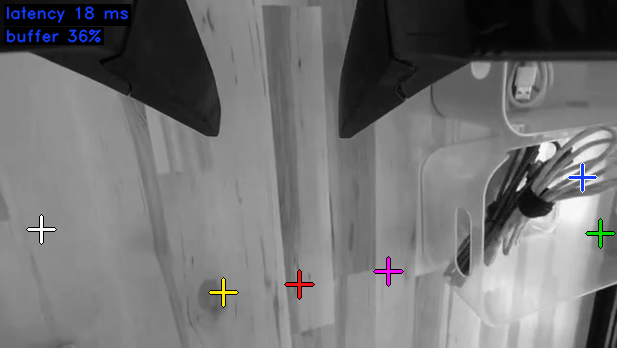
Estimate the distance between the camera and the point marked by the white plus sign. 21.5 centimeters
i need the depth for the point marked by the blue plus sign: 23.1 centimeters
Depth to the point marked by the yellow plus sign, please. 26.4 centimeters
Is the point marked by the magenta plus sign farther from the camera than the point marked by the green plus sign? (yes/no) No
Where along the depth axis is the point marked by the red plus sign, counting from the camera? 28.2 centimeters
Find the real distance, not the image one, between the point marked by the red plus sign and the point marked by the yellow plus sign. 6.7 centimeters
